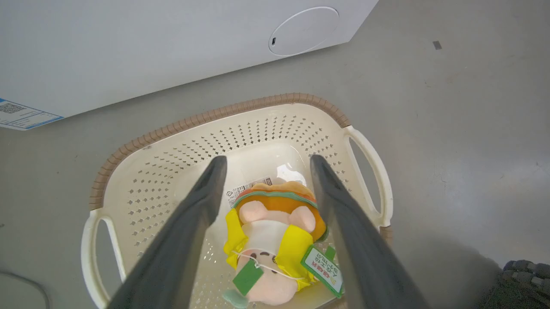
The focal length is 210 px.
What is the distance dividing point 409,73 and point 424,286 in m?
0.418

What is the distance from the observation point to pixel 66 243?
0.353m

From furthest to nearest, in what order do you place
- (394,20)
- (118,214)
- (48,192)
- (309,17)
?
(394,20) → (48,192) → (309,17) → (118,214)

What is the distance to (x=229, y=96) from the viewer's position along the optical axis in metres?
0.398

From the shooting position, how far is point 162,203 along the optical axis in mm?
321

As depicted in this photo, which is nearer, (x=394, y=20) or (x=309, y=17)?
(x=309, y=17)

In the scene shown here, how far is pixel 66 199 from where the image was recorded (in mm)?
363

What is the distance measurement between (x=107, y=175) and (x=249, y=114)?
0.569 ft

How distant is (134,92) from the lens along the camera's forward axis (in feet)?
1.194

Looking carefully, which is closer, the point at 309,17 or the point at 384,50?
the point at 309,17

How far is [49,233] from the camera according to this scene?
1.161 feet

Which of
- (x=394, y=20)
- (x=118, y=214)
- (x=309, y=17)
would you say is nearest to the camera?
(x=118, y=214)

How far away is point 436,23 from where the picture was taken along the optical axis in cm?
46.2

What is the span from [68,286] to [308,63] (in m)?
0.596

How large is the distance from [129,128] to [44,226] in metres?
0.229

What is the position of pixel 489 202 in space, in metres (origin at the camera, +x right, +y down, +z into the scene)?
(0.430, 0.096, 0.411)

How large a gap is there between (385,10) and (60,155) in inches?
28.55

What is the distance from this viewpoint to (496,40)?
467 millimetres

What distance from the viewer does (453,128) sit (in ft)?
1.409

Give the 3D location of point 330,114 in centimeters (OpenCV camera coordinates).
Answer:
(6.8, -5.0, 26.3)

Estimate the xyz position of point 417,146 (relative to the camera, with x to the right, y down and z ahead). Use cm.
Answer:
(28.3, -1.5, 41.9)

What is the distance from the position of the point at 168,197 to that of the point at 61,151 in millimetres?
238

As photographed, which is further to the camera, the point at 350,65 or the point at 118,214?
the point at 350,65
